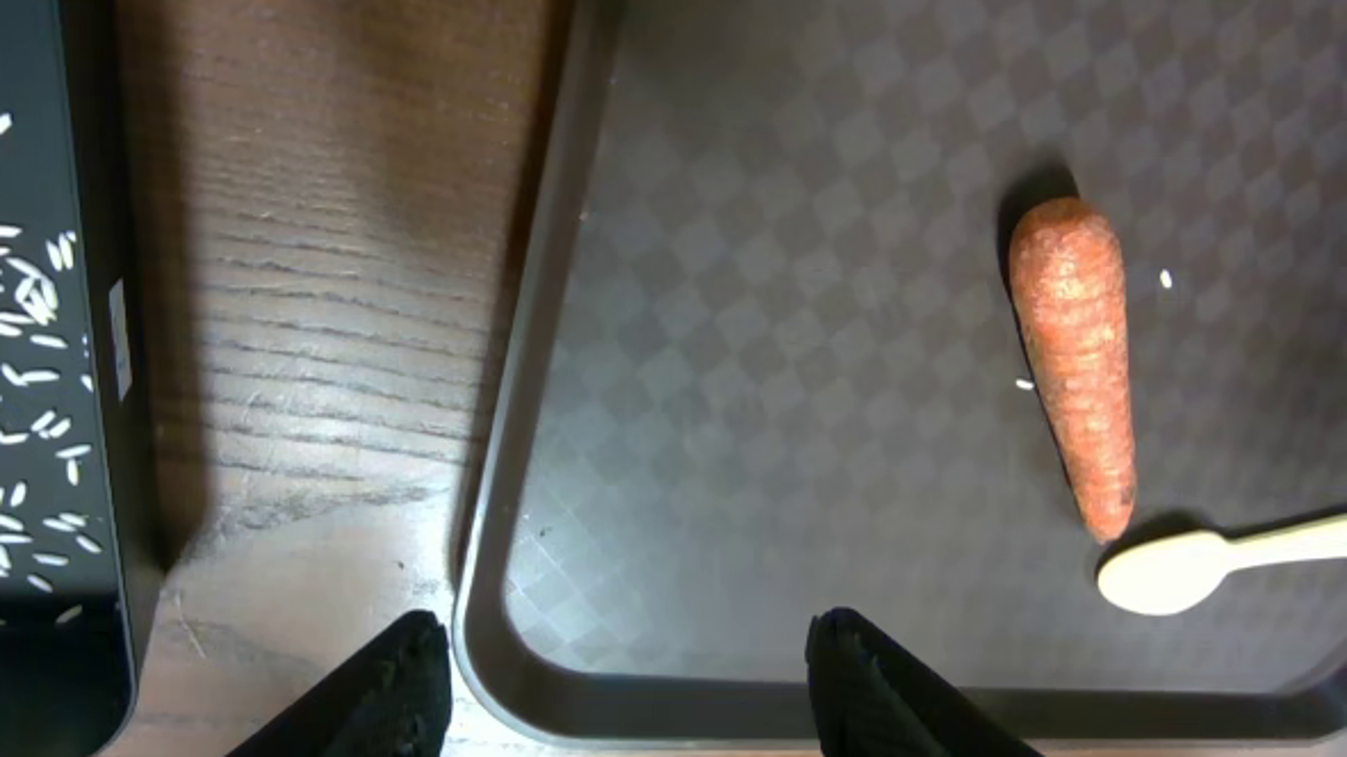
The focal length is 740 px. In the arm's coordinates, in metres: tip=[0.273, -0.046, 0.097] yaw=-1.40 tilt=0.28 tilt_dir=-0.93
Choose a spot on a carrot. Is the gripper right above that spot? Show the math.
Carrot: pixel (1065, 261)
Spot straight below the gripper: (519, 394)
Gap right in the image: about 0.138 m
Gap up in the image: about 0.033 m
Image right, in the arm's axes = (cos(yaw), sin(yaw)) = (cos(-1.40), sin(-1.40)) = (0.170, -0.985)
Image up, in the arm's axes = (-sin(yaw), cos(yaw)) = (0.985, 0.170)
Move = gap right * image right + gap up * image up = 0.138 * (0.170, -0.985) + 0.033 * (0.985, 0.170) = (0.056, -0.130) m
Goal = tip + move = (0.273, -0.046) + (0.056, -0.130) = (0.329, -0.176) m
Length of the move = sqrt(0.056^2 + (-0.130)^2) = 0.142 m
Lined up (within 0.02 m)? 0.142 >= 0.02, so no
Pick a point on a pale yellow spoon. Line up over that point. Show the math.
Pale yellow spoon: pixel (1161, 575)
Spot straight below the gripper: (519, 394)
Gap right in the image: about 0.229 m
Gap up in the image: about -0.086 m
Image right, in the arm's axes = (cos(yaw), sin(yaw)) = (cos(-1.40), sin(-1.40)) = (0.170, -0.985)
Image up, in the arm's axes = (-sin(yaw), cos(yaw)) = (0.985, 0.170)
Move = gap right * image right + gap up * image up = 0.229 * (0.170, -0.985) + (-0.086) * (0.985, 0.170) = (-0.046, -0.240) m
Goal = tip + move = (0.273, -0.046) + (-0.046, -0.240) = (0.227, -0.286) m
Length of the move = sqrt((-0.046)^2 + (-0.240)^2) = 0.244 m
Already lined up (within 0.02 m)? 0.244 >= 0.02, so no
